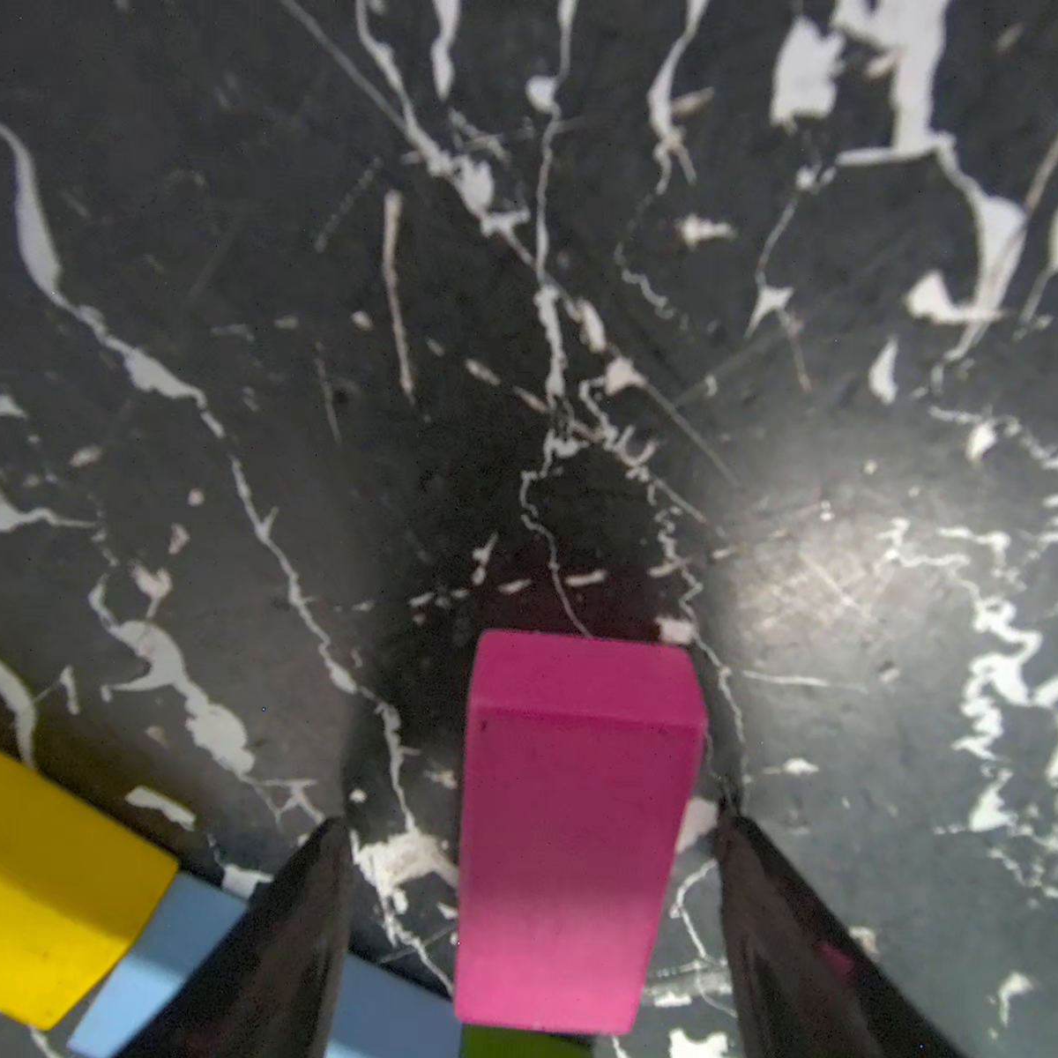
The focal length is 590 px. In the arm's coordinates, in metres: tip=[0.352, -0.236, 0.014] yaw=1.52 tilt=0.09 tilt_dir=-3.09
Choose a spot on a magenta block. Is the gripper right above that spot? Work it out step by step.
Magenta block: pixel (575, 824)
Where the gripper would land: (541, 851)
Error right in the image ≈ 0.004 m
Error up in the image ≈ 0.020 m
Image right, in the arm's axes = (cos(yaw), sin(yaw)) = (cos(1.52), sin(1.52)) = (0.051, 0.999)
Image up, in the arm's axes = (-sin(yaw), cos(yaw)) = (-0.999, 0.051)
Move = error right × image right + error up × image up = 0.004 × (0.051, 0.999) + 0.020 × (-0.999, 0.051) = (-0.020, 0.005) m
Target = tip + move = (0.352, -0.236) + (-0.020, 0.005) = (0.332, -0.231) m
Length of the move = √((-0.020)² + 0.005²) = 0.021 m
Lined up (within 0.02 m)? 0.021 ≥ 0.02, so no
